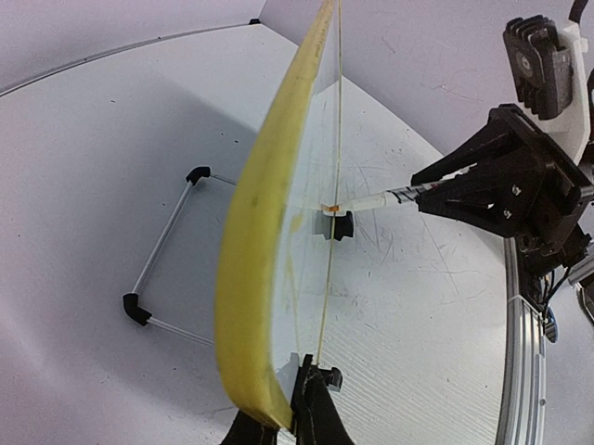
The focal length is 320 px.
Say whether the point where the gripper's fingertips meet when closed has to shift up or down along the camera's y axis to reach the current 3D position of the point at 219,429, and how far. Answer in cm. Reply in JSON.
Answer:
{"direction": "down", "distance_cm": 9.7}

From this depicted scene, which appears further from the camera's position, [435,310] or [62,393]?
[435,310]

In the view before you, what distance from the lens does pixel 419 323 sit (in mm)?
317

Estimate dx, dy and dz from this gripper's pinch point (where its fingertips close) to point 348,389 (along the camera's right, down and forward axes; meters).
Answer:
(0.050, 0.096, 0.145)

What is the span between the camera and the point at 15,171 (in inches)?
8.51

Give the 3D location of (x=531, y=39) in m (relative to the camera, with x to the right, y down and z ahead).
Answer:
(0.124, -0.091, 0.111)

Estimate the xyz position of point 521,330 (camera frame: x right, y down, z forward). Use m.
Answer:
(0.359, 0.176, 0.376)

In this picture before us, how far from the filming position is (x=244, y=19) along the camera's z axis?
0.659 metres

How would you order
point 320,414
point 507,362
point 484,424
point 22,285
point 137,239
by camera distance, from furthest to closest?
point 507,362, point 484,424, point 137,239, point 22,285, point 320,414

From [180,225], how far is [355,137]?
12.78 inches

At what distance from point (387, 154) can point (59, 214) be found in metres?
0.467

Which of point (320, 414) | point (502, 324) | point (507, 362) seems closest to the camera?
point (320, 414)

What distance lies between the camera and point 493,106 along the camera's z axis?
0.539 m

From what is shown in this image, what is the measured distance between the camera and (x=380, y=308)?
306mm

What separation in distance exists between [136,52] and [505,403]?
714mm

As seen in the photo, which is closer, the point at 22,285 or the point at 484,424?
the point at 22,285

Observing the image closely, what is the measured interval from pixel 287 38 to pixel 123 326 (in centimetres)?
73.2

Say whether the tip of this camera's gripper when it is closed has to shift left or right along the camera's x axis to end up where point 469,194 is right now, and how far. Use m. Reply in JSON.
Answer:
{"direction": "right", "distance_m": 0.118}

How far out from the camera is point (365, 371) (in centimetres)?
25.6

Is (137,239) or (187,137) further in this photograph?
(187,137)

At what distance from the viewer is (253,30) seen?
2.027 ft

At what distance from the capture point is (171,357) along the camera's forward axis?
0.200 metres

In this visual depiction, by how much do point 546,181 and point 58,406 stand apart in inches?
13.56

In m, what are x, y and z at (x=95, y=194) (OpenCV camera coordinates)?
(-0.174, -0.020, 0.246)

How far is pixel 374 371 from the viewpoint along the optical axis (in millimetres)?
259

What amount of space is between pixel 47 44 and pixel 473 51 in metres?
0.736

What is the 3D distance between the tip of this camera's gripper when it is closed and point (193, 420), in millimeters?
140
